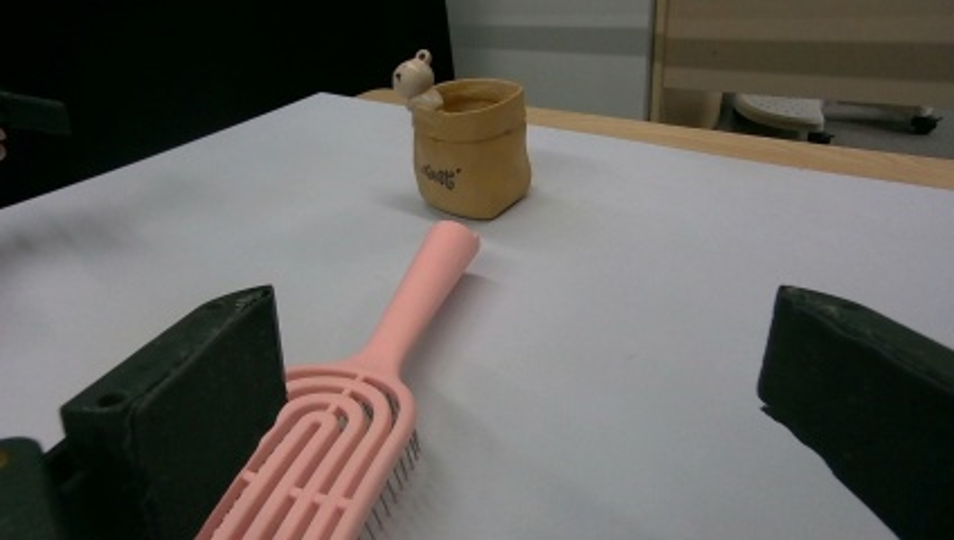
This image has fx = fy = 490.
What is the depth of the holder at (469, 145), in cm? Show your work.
Actual size ≈ 7.8 cm
Opposite edges: (412, 146), (525, 117)
Size in pixels = √((525 − 412)² + (146 − 117)²) = 117 px
Distance from the camera = focal length × actual size ÷ size in pixels = 490 × 7.8 ÷ 117 = 32.7 cm
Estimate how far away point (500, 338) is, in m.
0.240
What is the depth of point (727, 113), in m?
1.824
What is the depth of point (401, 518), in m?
0.172
